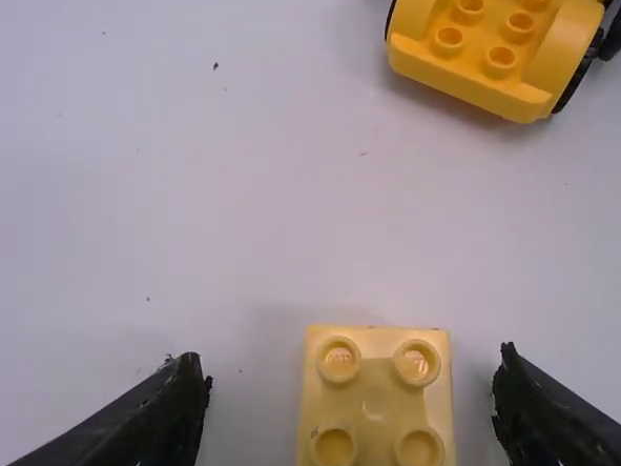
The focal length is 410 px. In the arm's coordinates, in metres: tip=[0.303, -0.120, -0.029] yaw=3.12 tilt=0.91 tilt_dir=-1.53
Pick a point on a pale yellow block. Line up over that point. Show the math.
Pale yellow block: at (377, 403)
Spot straight below the gripper: (347, 376)
Offset right in the picture ≈ 0.007 m
Offset up in the picture ≈ -0.007 m
Picture right, in the arm's axes = (cos(yaw), sin(yaw)) = (cos(3.12), sin(3.12)) = (-1.000, 0.022)
Picture up, in the arm's axes = (-sin(yaw), cos(yaw)) = (-0.022, -1.000)
Move = offset right × picture right + offset up × picture up = 0.007 × (-1.000, 0.022) + (-0.007) × (-0.022, -1.000) = (-0.007, 0.007) m
Goal = tip + move = (0.303, -0.120) + (-0.007, 0.007) = (0.296, -0.113) m
Length of the move = √((-0.007)² + 0.007²) = 0.010 m
Lined up before the move (within 0.02 m)? 0.010 < 0.02, so yes
